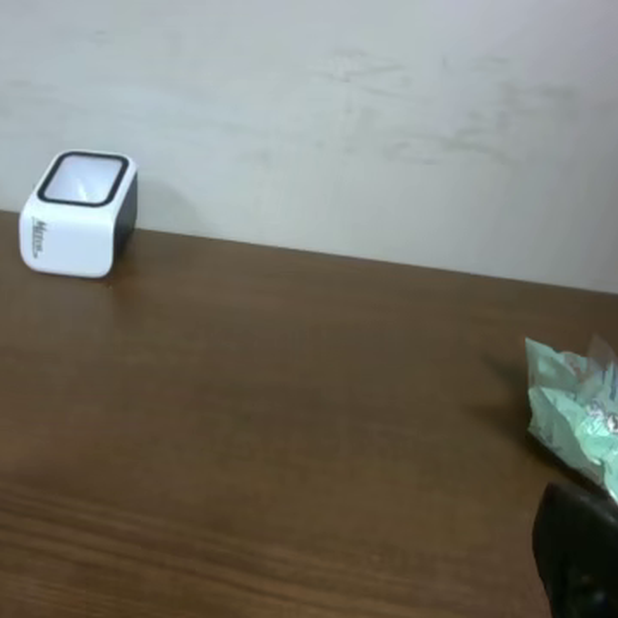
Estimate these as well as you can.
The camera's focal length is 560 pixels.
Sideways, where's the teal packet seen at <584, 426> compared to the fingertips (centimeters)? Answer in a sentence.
Laterally, the teal packet seen at <584, 426> lies away from the gripper tips by 20.3 centimeters to the right.
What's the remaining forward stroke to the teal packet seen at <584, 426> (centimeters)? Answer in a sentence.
To be level with the teal packet seen at <584, 426>, the gripper must still advance 20.3 centimeters.
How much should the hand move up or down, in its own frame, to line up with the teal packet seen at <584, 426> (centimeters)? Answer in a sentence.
For the arm to point straight at the teal packet seen at <584, 426>, its up/down shift in the gripper's frame is 13.3 centimeters down.
